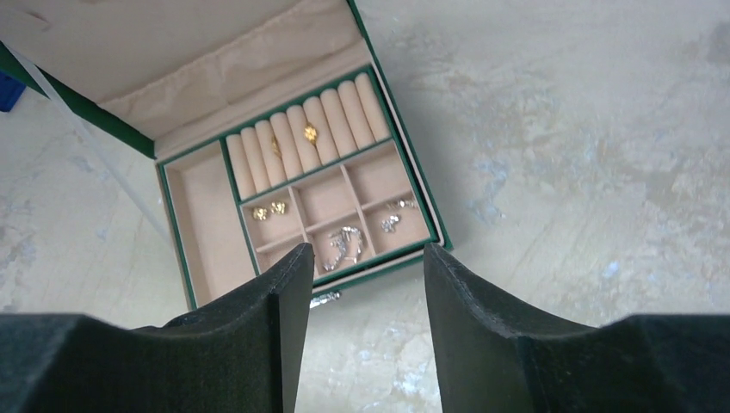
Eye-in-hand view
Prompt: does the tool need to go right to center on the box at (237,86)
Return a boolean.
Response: false

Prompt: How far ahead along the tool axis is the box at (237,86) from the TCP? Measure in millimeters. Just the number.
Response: 201

